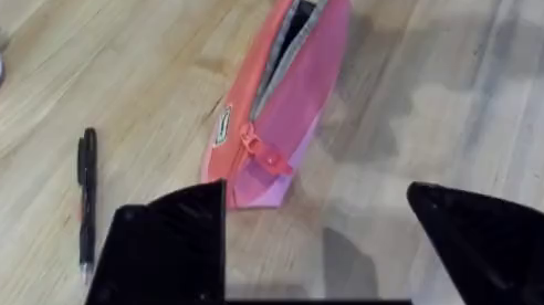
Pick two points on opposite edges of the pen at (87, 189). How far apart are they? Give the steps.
True size ≈ 13.8 cm
Edge pixels: (87, 128), (87, 283)
Size in pixels = 283 - 128 = 155 px
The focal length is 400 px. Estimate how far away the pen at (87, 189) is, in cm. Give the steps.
Distance = focal length × true size / size in pixels = 400 × 13.8 / 155 = 35.6 cm
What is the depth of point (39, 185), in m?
0.363
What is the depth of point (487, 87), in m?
0.429
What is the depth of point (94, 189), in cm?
36.2
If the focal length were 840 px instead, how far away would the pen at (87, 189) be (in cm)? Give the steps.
Distance = focal length × true size / size in pixels = 840 × 13.8 / 155 = 74.8 cm
